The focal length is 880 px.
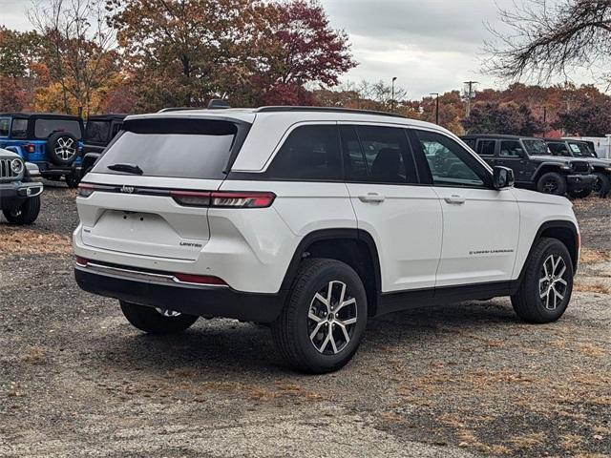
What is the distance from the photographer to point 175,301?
17.7 feet

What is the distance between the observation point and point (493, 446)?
4.37 metres

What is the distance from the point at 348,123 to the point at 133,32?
27.9 meters

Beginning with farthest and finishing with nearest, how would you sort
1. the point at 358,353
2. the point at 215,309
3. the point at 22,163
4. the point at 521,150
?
the point at 521,150
the point at 22,163
the point at 358,353
the point at 215,309

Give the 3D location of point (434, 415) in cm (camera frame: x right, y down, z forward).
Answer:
(72, 103, 486)

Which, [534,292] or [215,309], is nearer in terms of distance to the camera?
[215,309]

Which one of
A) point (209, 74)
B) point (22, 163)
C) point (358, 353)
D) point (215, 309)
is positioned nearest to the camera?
point (215, 309)

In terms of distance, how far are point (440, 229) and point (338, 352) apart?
1.36 meters

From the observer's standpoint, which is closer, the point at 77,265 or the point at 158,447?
the point at 158,447

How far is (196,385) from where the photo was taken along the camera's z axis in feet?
17.9

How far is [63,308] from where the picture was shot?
7.91 m

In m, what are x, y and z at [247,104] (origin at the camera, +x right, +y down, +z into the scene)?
(-2.18, -4.70, 33.06)

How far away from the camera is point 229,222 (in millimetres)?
5246

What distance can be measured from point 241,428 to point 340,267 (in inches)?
60.2

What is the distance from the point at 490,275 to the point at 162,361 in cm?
272

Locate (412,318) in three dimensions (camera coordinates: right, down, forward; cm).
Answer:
(96, 79, 780)

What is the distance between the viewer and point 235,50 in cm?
3194

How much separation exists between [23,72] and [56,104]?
58.3ft

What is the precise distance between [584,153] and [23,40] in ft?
153

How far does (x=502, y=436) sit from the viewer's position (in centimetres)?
452

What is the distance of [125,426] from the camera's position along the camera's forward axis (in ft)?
15.1

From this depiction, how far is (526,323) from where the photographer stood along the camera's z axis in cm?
761
